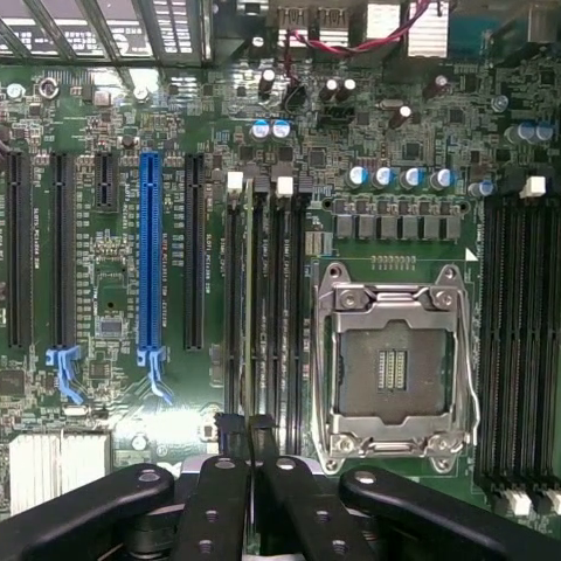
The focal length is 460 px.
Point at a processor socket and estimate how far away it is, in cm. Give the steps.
Pixel: (393, 385)
Edge pixels: (395, 285), (395, 456)
Size in pixels = 456 - 285 = 171 px
Physical size ≈ 8.3 cm
Depth = focal length × physical size / size in pixels = 460 × 8.3 / 171 = 22.3 cm
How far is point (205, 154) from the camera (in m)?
0.217
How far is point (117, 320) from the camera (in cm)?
22.0
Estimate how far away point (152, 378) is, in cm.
20.5
